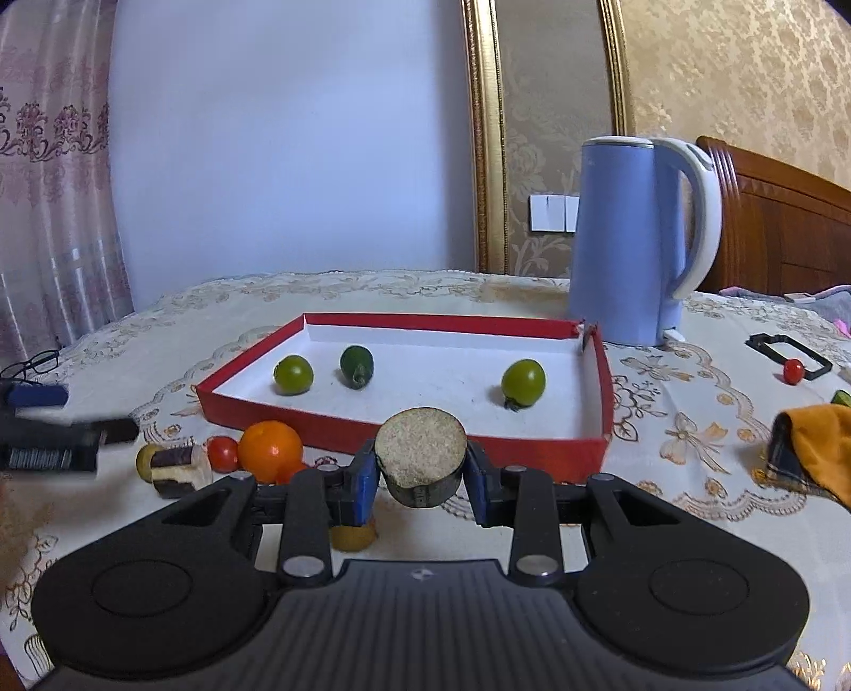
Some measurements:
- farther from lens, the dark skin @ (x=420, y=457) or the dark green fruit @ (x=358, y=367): dark green fruit
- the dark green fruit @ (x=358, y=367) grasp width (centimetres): 3.0
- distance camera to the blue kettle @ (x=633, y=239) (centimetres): 36.4
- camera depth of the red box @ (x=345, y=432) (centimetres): 25.4
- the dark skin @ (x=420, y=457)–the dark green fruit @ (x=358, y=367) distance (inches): 8.7
